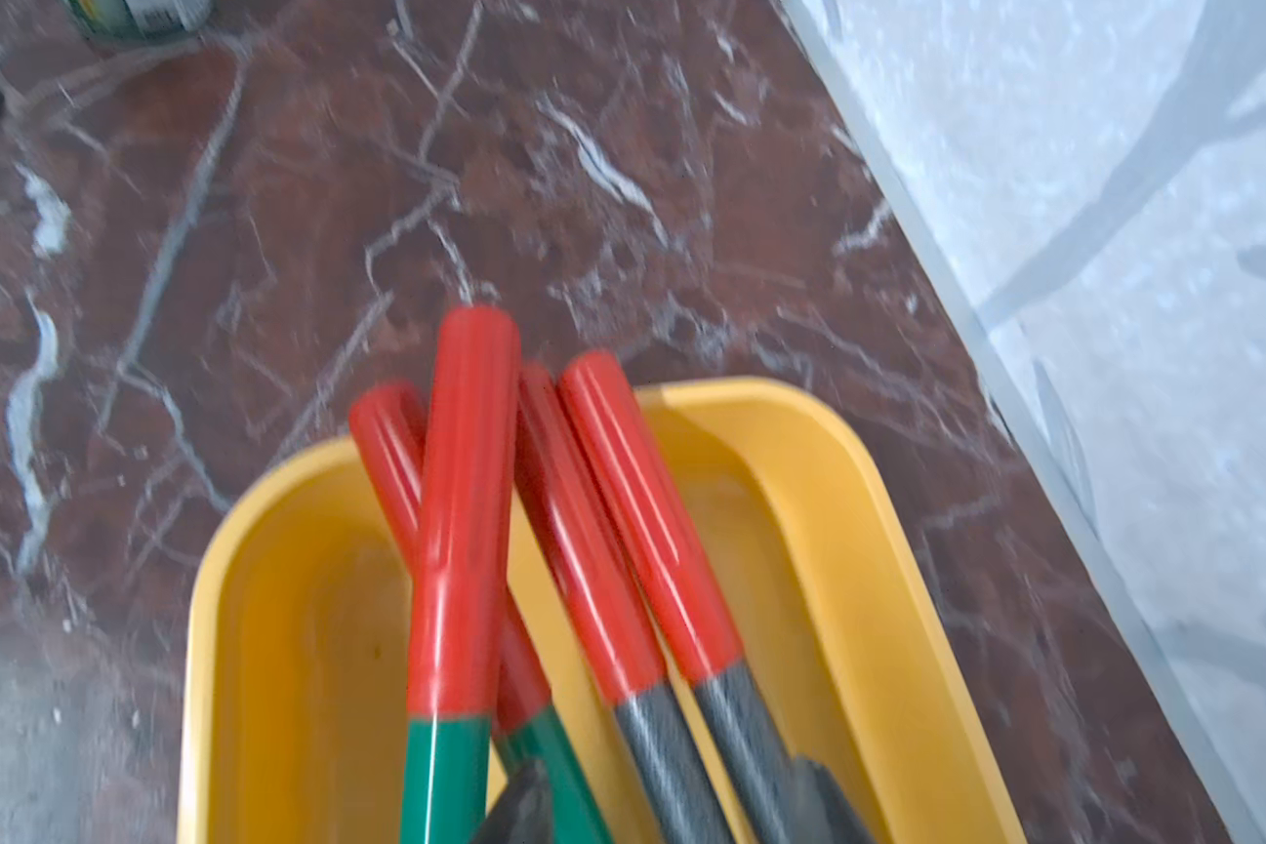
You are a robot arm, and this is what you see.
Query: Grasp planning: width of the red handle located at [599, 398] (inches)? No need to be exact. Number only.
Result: 1
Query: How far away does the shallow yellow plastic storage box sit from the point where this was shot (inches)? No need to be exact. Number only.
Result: 10
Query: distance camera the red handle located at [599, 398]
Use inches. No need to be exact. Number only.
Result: 9
